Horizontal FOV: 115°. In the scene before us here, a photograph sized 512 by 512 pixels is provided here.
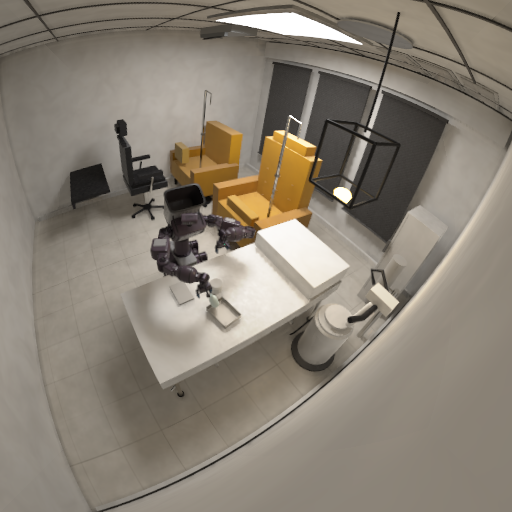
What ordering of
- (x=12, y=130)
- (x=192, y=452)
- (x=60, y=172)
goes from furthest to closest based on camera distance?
(x=60, y=172), (x=12, y=130), (x=192, y=452)

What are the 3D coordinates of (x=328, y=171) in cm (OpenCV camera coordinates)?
(120.1, -140.0, 394.1)

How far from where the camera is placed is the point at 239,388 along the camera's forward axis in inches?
89.05

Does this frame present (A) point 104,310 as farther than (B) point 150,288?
Yes

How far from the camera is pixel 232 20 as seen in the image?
1.777 m

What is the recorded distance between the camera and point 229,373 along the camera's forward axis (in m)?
2.363

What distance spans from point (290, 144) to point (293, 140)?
0.077 m

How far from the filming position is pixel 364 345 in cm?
269.4

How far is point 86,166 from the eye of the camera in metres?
3.568

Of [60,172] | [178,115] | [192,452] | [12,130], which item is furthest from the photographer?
[178,115]

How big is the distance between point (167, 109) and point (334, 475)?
4.917 meters

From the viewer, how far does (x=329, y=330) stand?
2.114 meters

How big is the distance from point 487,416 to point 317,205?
4827 millimetres

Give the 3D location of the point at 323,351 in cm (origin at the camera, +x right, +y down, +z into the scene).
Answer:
(64.9, 91.8, 226.9)

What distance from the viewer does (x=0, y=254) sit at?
1769mm

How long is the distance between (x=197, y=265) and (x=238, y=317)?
2.288 feet

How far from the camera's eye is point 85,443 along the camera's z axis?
4.960 ft

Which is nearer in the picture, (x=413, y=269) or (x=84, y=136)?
(x=413, y=269)

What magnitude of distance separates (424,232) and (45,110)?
212.42 inches

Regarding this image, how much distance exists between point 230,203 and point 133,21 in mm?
2779

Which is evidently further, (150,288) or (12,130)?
(12,130)

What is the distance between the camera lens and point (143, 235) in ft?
11.831

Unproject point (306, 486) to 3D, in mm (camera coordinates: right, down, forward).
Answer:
(23, 107, 82)
